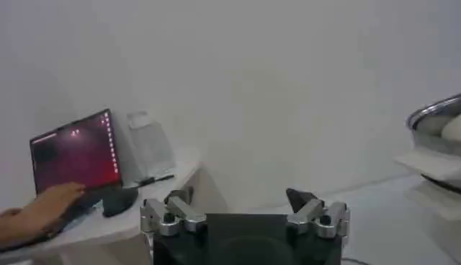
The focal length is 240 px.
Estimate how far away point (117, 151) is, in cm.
79.3
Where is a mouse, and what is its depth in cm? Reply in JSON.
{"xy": [119, 201], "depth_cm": 52.1}
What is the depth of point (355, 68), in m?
0.600
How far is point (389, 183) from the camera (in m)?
0.628
